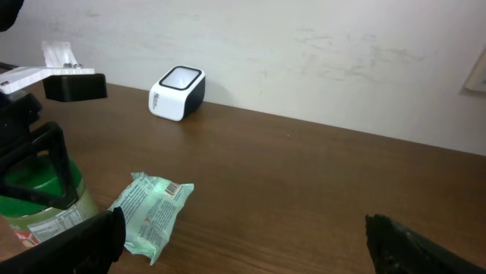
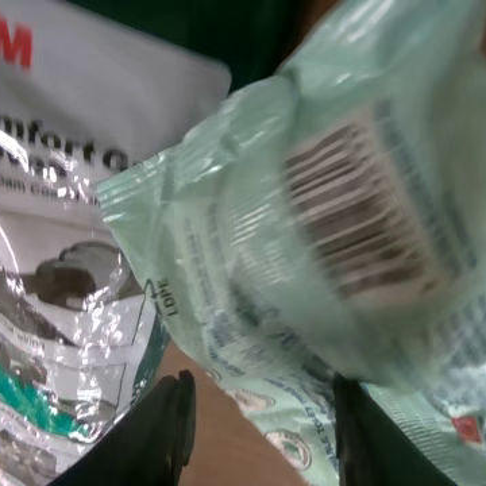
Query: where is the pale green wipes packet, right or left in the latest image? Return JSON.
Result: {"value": "right"}
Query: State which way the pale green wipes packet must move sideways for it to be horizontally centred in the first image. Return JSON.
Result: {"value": "right"}
